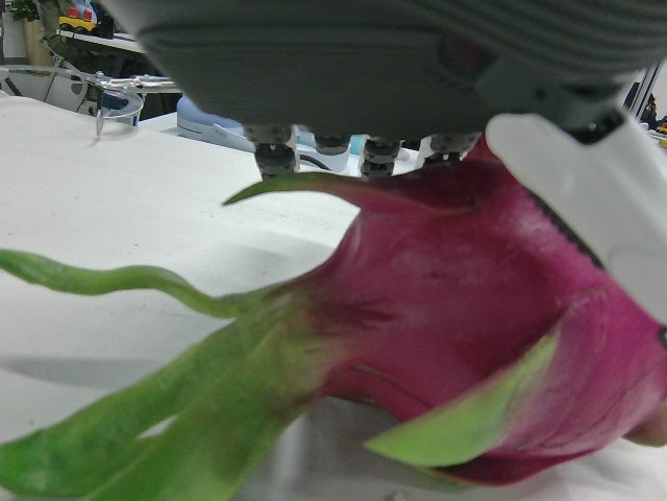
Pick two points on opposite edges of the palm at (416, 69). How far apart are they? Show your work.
Actual size ≈ 7.9 cm
Endpoints: (158, 69), (645, 69)
Size in the image = 645 − 158 = 487 px
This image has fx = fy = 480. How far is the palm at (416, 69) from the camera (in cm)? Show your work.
Distance = focal length × actual size ÷ size in the image = 480 × 7.9 ÷ 487 = 7.8 cm
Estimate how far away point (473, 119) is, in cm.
9.2
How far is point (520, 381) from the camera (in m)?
0.113
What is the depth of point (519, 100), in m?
0.078
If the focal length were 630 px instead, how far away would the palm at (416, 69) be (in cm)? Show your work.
Distance = focal length × actual size ÷ size in the image = 630 × 7.9 ÷ 487 = 10.2 cm
